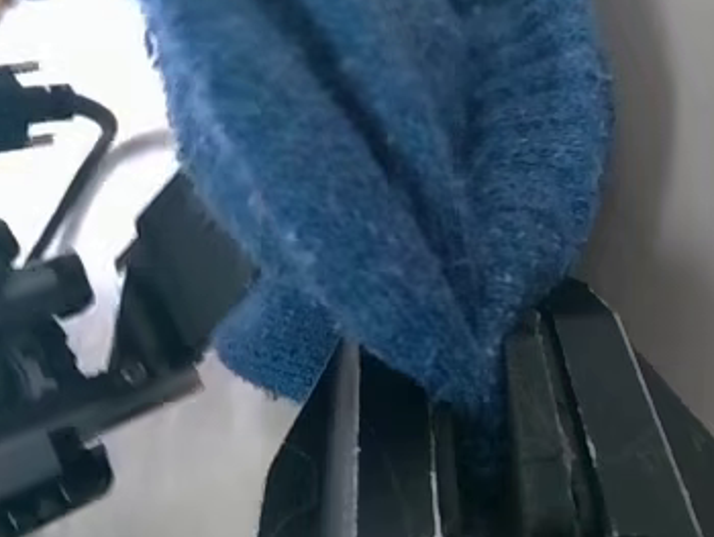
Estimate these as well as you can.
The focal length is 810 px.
For the log: distance between the spot at pixel (345,21) and the spot at pixel (182,272)?
a) 16.6 cm
b) 27.0 cm
c) 43.8 cm
d) 10.2 cm
d)
What is the distance between the camera and the spot at pixel (345,21)?
a) 3.5 cm
b) 5.0 cm
c) 7.2 cm
c)
Which is further off, the spot at pixel (182,272) or the spot at pixel (349,380)?
a) the spot at pixel (349,380)
b) the spot at pixel (182,272)
b)
Please tell me whether the spot at pixel (511,470) or the spot at pixel (415,5) is farther from the camera.
a) the spot at pixel (511,470)
b) the spot at pixel (415,5)
b)
Could you tell me how far apart the spot at pixel (415,5) and the spot at pixel (315,391) really are?
a) 8.1 cm
b) 5.0 cm
c) 3.1 cm
b)
quick q: the spot at pixel (315,391) under 3 cm from the cam?
a) Yes
b) No
b)
